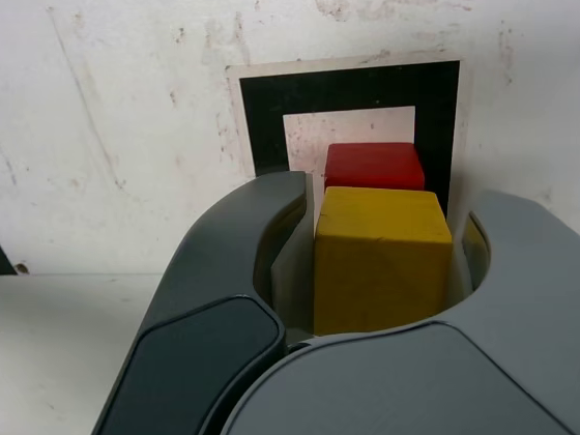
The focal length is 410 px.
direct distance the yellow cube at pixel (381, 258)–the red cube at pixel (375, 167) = 64 millimetres
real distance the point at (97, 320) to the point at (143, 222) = 95 millimetres
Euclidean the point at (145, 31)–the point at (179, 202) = 85 millimetres
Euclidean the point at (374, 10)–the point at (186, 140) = 105 millimetres
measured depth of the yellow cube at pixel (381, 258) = 113 millimetres
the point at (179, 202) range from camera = 224 millimetres
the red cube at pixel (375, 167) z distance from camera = 167 millimetres
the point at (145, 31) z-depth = 180 millimetres
